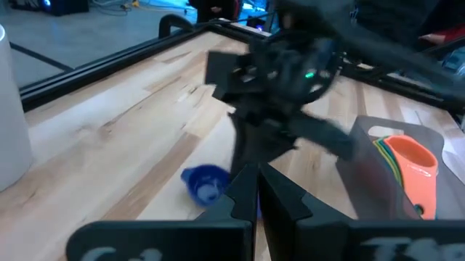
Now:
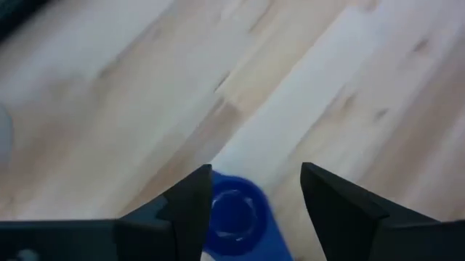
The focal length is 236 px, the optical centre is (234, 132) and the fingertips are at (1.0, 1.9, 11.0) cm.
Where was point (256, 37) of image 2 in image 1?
[198, 108]
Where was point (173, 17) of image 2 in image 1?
[149, 101]
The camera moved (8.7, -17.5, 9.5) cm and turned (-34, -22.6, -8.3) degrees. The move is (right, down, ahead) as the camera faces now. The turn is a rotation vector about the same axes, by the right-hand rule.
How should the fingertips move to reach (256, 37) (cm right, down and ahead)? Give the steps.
Match in image 1: (198, 108)
Lens distortion: small
With the camera's turn undone = (198, 108) rotated by (34, 22.6, 8.3) degrees = (317, -69)
Disparity in y = -69 - 37 = -106 px
Pixels from centre = -69 - 132 = -201 px
Depth = (focal length · move down - pixels from centre · move ahead) / disparity = (236 · (-17.5) - (-201) · 9.5) / (-106) = (-4130 - (-1909.5)) / (-106) = -2220.5 / (-106) = 20.9 cm
Right of the camera = (x - centre x) · depth / focal length = (256 - 234) · 20.9 / 236 = 1.9 cm
Down from the camera = (y - centre y) · depth / focal length = (37 - 132) · 20.9 / 236 = -8.4 cm
Offset = (right, down, depth) - fingertips = (1.9, -8.4, 20.9) - (1.0, 1.9, 11.0) = (0.9, -10.3, 9.9) cm
Between the fingers? no
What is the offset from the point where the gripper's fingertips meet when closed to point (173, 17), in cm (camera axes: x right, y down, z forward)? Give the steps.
Match in image 1: (149, 101)
Lens distortion: small
With the camera's turn undone = (149, 101) rotated by (34, 22.6, 8.3) degrees = (256, -78)
Disparity in y = -78 - 17 = -95 px
Pixels from centre = -78 - 132 = -210 px
Depth = (focal length · move down - pixels from centre · move ahead) / disparity = (236 · (-17.5) - (-210) · 9.5) / (-95) = (-4130 - (-1995)) / (-95) = -2135 / (-95) = 22.5 cm
Right of the camera ≈ -5.9 cm
Down from the camera ≈ -11.1 cm
Offset = (right, down, depth) - fingertips = (-5.9, -11.1, 22.5) - (1.0, 1.9, 11.0) = (-6.9, -13.0, 11.5) cm
Between the fingers? no
